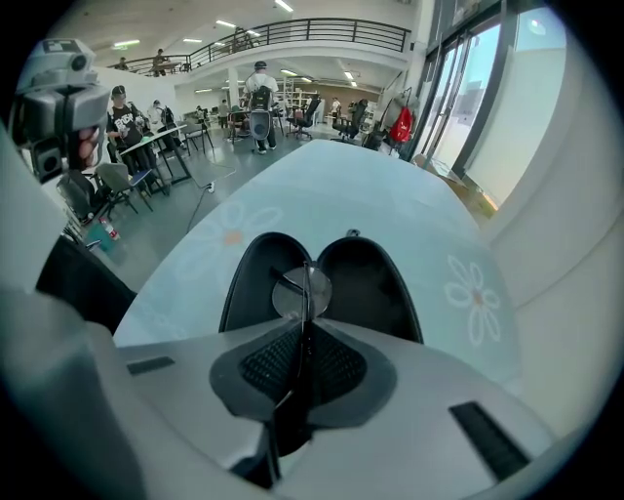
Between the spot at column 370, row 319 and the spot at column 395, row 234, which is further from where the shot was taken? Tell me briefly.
The spot at column 395, row 234 is the farther one.

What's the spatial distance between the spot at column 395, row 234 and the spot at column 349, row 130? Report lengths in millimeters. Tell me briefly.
Roughly 3808 mm in a straight line.

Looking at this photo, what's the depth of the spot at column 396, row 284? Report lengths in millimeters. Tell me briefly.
Estimated at 106 mm.

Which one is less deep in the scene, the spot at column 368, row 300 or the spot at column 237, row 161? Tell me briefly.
Should be the spot at column 368, row 300.

